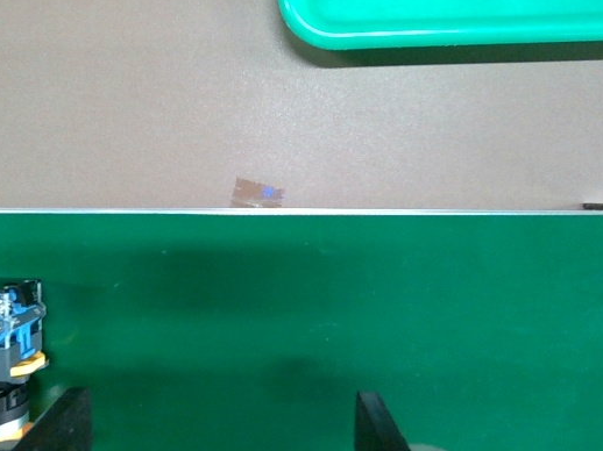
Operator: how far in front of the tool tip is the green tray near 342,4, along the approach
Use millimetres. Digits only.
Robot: 109
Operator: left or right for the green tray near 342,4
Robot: right
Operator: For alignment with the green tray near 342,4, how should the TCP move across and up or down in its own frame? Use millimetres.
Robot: right: 60, up: 181
